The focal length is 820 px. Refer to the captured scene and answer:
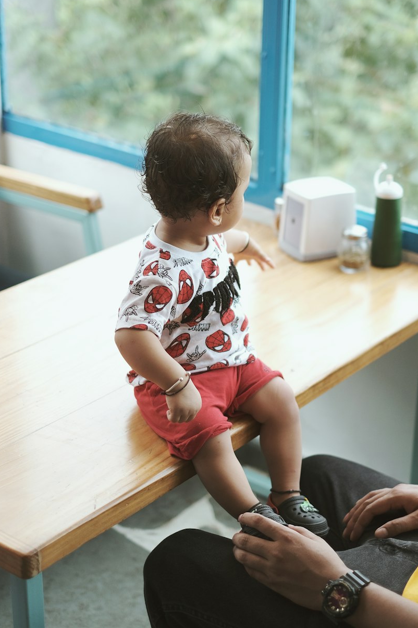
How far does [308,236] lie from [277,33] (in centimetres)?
52

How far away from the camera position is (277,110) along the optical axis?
2.06 metres

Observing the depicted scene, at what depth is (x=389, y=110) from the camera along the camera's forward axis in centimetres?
193

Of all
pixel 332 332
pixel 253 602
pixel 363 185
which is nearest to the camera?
pixel 253 602

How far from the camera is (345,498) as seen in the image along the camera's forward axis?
1456mm

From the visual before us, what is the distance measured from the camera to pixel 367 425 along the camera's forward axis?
217 cm

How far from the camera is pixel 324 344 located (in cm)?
159

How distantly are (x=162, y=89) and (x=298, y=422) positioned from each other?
1.37 meters

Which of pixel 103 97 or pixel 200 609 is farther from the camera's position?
pixel 103 97

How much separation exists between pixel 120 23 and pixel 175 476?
1.64 meters

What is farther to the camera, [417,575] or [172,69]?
[172,69]

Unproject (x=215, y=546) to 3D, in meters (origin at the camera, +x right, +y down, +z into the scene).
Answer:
(0.01, 0.35, 1.23)

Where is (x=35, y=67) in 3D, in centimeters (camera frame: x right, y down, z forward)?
(-56, -80, 264)

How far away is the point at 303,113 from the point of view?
2.08m

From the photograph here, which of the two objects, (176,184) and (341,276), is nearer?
(176,184)

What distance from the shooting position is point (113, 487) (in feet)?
3.83

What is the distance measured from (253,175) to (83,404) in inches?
40.7

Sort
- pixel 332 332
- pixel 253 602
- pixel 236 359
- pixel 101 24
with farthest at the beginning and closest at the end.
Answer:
1. pixel 101 24
2. pixel 332 332
3. pixel 236 359
4. pixel 253 602

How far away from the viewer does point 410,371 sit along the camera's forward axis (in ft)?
6.67

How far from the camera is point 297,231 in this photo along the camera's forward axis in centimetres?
191

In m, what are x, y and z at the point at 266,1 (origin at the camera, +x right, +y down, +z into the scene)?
(0.14, -0.76, 1.97)

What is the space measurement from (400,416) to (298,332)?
61cm

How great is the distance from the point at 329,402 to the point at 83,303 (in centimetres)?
81
